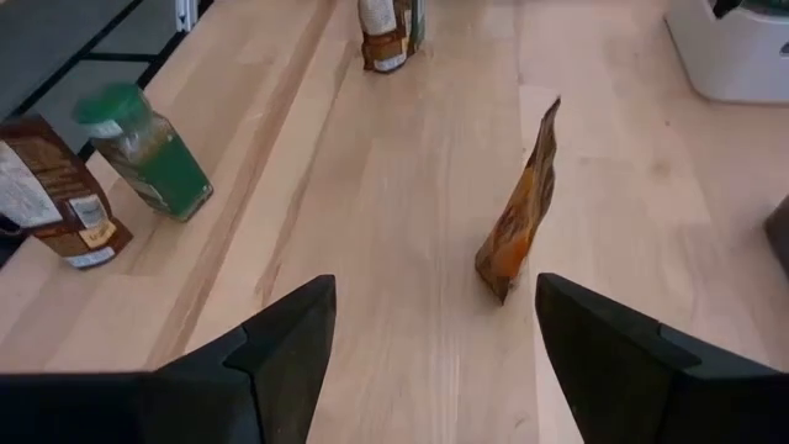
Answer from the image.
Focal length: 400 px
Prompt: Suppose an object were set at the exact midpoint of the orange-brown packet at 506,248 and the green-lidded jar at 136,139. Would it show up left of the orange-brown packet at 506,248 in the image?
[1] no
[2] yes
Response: [2]

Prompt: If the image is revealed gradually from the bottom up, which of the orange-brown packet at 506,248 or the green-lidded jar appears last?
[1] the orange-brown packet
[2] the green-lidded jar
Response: [2]

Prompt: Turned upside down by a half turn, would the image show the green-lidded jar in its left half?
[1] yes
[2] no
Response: [2]

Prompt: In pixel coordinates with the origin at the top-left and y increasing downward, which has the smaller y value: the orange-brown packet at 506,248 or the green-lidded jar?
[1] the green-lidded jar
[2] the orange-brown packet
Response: [1]

